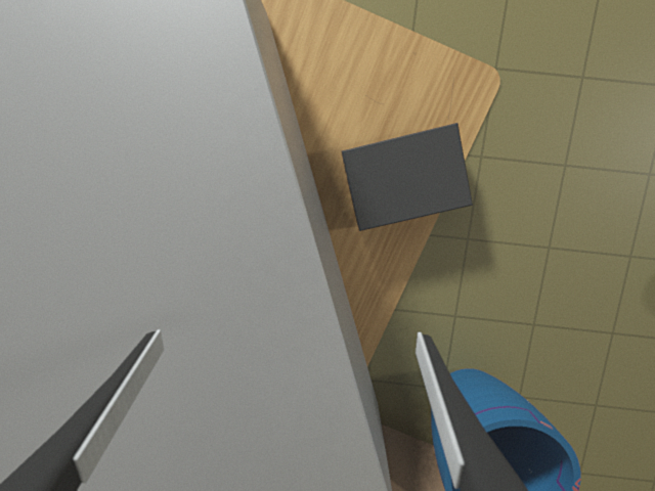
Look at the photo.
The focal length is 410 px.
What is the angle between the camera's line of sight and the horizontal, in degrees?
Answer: 80
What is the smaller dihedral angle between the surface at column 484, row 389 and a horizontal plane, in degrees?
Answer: 84
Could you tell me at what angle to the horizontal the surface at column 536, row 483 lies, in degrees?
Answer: 86
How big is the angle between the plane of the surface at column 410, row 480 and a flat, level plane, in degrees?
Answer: 90
